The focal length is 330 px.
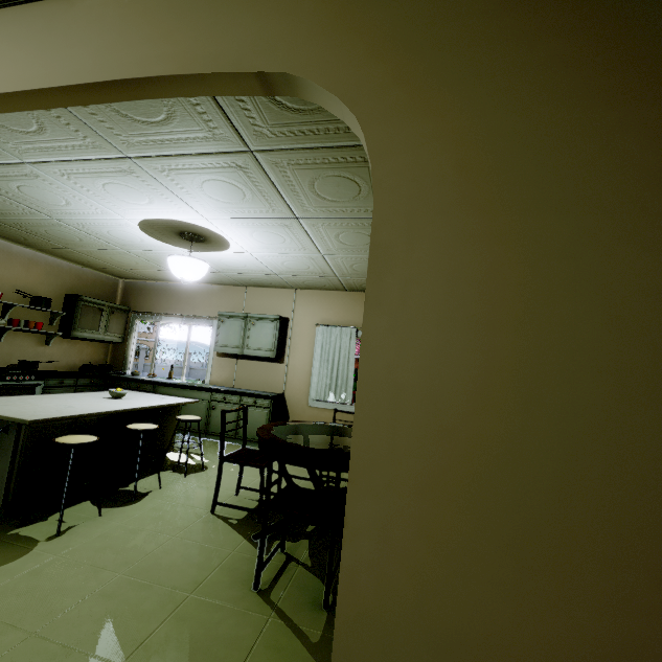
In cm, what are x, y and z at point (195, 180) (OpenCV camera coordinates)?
(-111, -123, 273)

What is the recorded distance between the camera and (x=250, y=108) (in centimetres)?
189

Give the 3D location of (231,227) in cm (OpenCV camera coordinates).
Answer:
(-108, -112, 364)

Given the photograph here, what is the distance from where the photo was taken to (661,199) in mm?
823

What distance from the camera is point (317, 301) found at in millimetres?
6147

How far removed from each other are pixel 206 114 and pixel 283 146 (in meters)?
0.48

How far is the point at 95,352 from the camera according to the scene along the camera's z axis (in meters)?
6.67

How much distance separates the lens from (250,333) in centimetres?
598

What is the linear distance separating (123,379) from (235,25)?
20.9 ft

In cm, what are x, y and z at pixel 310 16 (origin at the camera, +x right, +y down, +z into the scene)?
(-7, -104, 111)

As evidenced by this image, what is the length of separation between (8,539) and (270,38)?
3.38 m

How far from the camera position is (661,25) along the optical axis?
0.88 meters

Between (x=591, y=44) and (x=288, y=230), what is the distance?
292 cm

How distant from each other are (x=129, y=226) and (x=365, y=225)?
2785 mm

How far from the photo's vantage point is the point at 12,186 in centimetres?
319

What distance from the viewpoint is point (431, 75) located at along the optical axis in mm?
994

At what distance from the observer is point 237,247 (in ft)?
14.0

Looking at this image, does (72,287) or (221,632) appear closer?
(221,632)

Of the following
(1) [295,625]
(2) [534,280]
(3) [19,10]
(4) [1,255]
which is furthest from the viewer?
(4) [1,255]

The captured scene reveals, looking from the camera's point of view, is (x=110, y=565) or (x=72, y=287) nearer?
(x=110, y=565)

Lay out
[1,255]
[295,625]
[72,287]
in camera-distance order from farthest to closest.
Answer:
[72,287], [1,255], [295,625]

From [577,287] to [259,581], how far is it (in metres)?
2.34
